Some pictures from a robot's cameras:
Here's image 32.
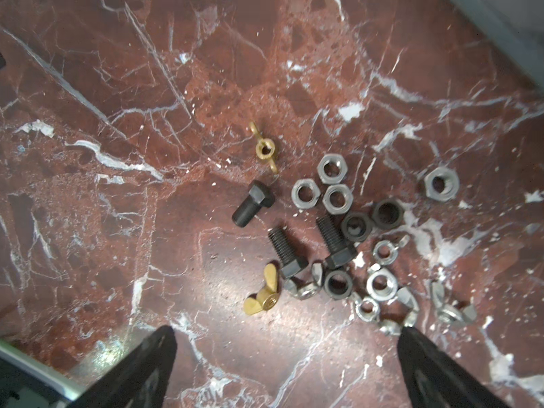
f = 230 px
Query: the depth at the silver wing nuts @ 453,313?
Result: 0.167 meters
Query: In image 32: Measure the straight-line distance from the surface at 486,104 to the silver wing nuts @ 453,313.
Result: 0.159 meters
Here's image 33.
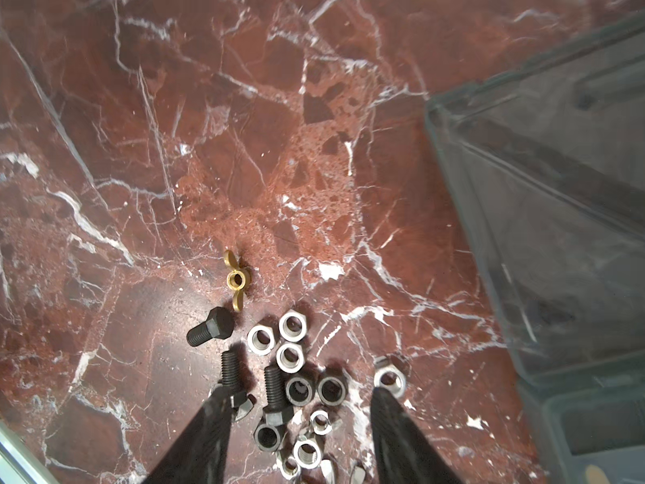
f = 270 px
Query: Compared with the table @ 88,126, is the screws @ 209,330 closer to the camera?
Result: yes
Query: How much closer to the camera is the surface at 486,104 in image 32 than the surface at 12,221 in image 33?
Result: 0.089 meters
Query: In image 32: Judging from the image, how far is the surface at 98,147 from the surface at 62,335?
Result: 0.199 meters
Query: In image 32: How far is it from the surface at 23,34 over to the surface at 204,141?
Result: 0.264 meters
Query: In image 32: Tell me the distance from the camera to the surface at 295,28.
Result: 0.219 meters
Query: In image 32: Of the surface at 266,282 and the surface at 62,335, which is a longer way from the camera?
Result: the surface at 62,335
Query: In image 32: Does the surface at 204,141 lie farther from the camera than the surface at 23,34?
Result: no
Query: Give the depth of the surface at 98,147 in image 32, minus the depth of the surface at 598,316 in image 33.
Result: 0.052 meters
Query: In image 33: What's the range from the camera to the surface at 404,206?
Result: 0.234 meters
